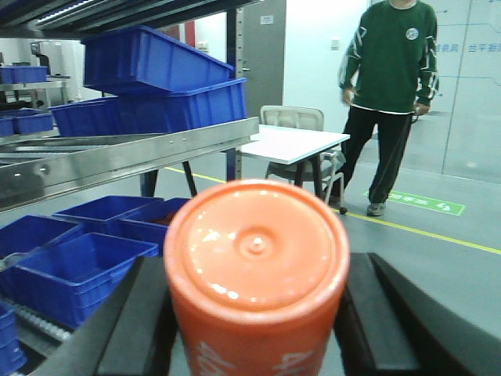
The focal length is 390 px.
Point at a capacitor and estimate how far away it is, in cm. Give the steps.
Position in the image: (257, 259)
Edge pixels: (167, 277), (347, 277)
Size in the image = 347 - 167 = 180 px
Real size ≈ 4.0 cm
Distance = focal length * real size / size in the image = 390 * 4.0 / 180 = 8.7 cm
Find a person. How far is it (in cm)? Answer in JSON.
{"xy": [391, 87], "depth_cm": 292.2}
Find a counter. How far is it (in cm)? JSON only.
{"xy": [293, 142], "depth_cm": 238.4}
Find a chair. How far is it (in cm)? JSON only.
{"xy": [291, 117], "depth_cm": 286.7}
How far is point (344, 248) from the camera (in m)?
0.090
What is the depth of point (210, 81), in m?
1.304
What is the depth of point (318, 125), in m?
2.765
